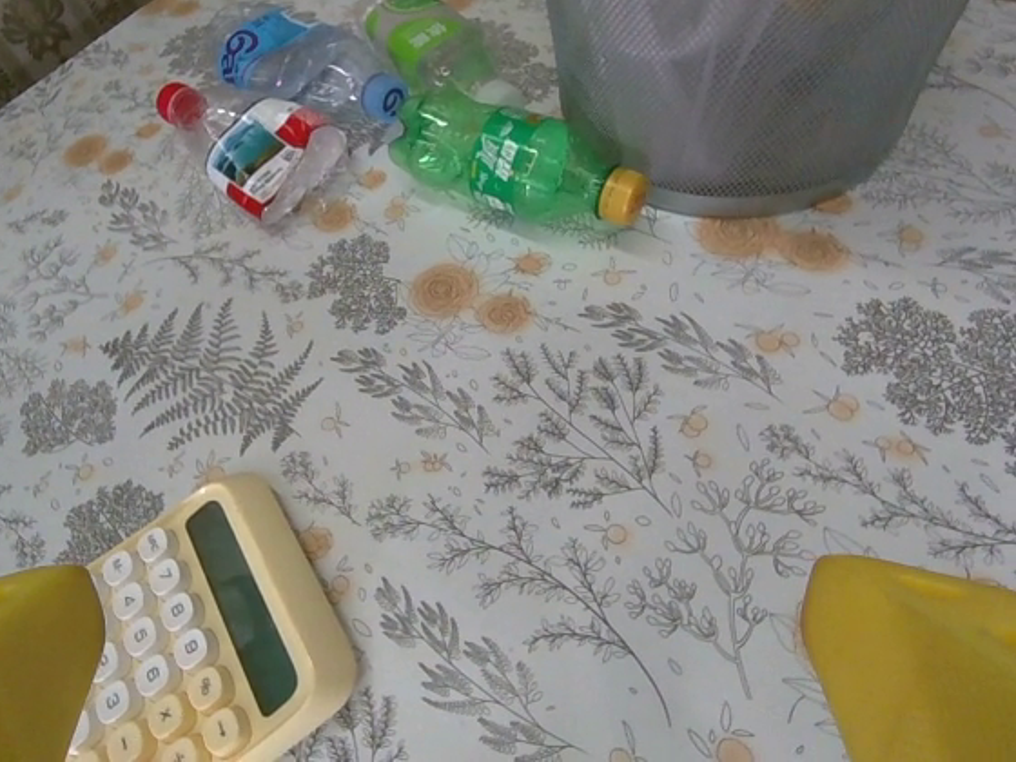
If the photo is flipped horizontally, on which side of the green bottle at column 517, row 162 would the red-capped bottle at column 267, row 153 appear: left or right? Answer: right
Is the list [the red-capped bottle at column 267, row 153, the green bottle at column 517, row 162] already sorted by image x from smallest to largest, with x growing rightward? Answer: yes
